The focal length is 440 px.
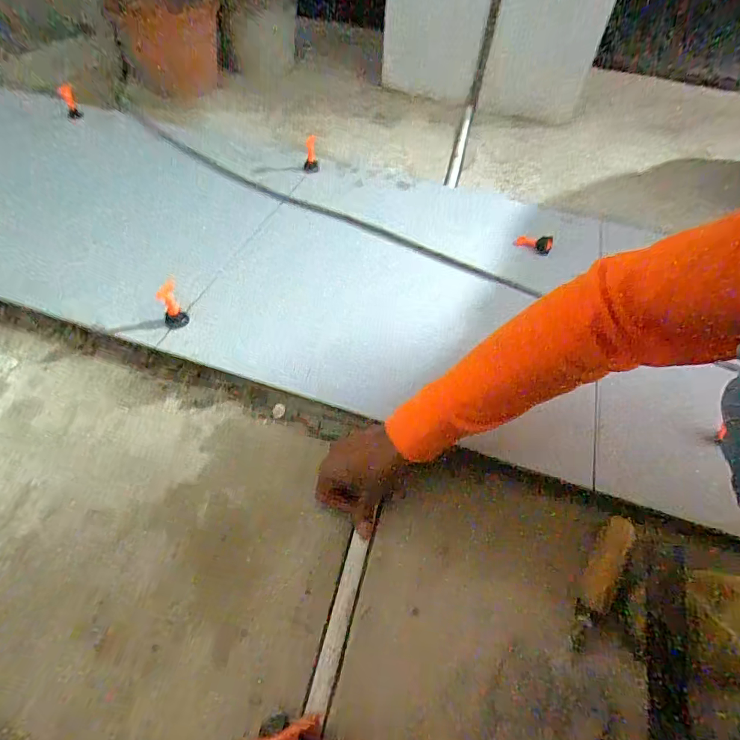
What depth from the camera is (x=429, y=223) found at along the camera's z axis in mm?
882

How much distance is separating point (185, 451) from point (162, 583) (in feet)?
0.514

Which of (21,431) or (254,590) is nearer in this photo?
(254,590)

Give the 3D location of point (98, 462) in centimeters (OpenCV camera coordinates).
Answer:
(-33.8, 11.5, 55.1)

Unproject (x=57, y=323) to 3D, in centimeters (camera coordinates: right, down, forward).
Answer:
(-47.8, -7.0, 67.5)

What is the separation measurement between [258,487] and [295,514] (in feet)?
0.190

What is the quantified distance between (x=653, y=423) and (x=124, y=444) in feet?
2.314

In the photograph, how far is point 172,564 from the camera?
19.06 inches

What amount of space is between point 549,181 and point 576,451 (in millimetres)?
440

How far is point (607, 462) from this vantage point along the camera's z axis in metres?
0.639

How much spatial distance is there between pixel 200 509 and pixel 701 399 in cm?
64.9

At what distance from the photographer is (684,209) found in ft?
2.782

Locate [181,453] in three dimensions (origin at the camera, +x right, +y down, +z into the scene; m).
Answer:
(-0.241, 0.107, 0.566)

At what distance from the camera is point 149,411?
1.951ft

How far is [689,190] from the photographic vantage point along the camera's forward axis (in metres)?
0.816

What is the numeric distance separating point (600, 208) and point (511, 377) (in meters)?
0.554

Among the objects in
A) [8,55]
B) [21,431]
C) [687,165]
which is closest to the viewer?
[8,55]

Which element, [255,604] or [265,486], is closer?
[255,604]

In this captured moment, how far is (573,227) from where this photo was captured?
829mm

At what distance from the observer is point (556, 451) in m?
0.652

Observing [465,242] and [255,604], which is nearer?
[255,604]

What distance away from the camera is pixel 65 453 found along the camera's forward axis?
555mm

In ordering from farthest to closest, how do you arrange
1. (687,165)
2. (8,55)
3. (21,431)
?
(687,165) → (21,431) → (8,55)
